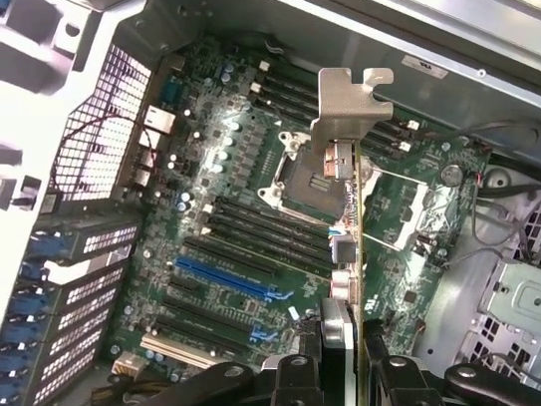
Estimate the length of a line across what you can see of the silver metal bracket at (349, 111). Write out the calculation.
Real size: about 2.5 cm
Edge pixels: (319, 111), (393, 111)
Apparent size = 393 - 319 = 74 px
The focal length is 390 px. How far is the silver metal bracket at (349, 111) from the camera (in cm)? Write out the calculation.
Depth = focal length * real size / apparent size = 390 * 2.5 / 74 = 13.2 cm
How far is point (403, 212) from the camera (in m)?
0.374
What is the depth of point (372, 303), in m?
0.380
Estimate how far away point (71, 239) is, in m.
0.259
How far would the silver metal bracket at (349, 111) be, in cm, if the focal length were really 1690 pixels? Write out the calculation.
Depth = focal length * real size / apparent size = 1690 * 2.5 / 74 = 57.1 cm
